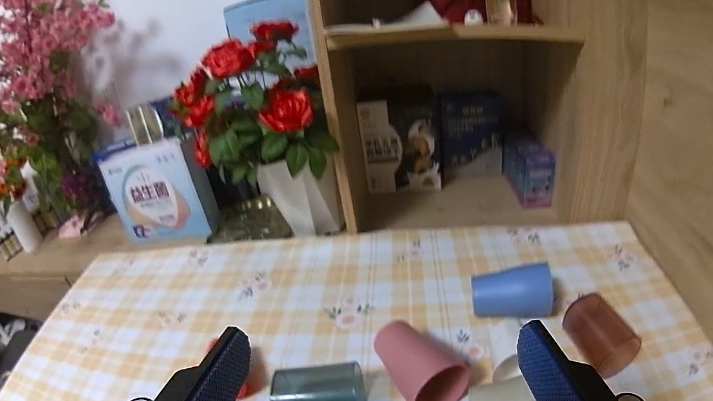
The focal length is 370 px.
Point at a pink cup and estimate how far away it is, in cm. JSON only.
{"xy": [427, 375], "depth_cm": 33.8}
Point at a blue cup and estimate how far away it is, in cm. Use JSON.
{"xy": [517, 292], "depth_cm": 44.2}
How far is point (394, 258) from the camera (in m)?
0.620
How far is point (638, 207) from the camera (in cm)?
57.4
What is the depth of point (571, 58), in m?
0.525
